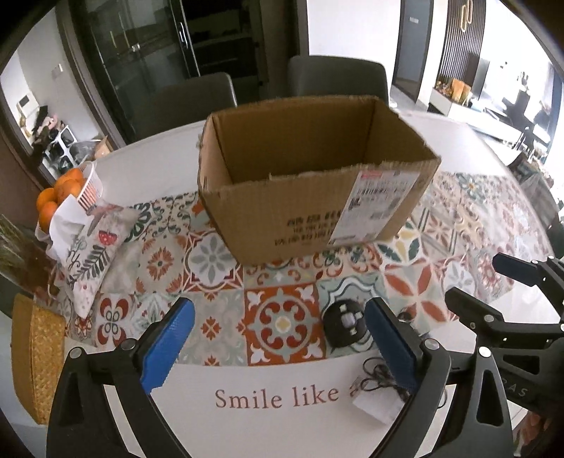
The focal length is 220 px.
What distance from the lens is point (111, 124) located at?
1131 mm

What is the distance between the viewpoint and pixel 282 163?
32.4 centimetres

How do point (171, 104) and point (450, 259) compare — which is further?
point (171, 104)

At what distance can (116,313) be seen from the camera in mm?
264

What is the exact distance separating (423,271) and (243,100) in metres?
2.493

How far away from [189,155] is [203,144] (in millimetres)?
294

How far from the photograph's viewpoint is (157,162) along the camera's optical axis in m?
0.449

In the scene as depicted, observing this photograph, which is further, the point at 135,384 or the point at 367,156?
the point at 367,156

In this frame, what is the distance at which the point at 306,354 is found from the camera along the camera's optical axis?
228 millimetres

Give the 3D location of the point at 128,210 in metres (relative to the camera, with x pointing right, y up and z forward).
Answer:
(-0.282, 0.054, 0.331)

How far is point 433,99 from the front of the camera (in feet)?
5.507

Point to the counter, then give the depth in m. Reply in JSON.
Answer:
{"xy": [289, 416], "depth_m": 0.190}

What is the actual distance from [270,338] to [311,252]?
0.400ft

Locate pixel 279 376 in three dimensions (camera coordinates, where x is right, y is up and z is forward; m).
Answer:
(0.000, -0.159, 0.217)

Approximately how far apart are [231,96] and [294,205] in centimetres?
53.4

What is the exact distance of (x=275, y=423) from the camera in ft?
0.610

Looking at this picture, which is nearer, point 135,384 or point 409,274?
point 135,384

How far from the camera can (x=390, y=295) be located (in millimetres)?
254
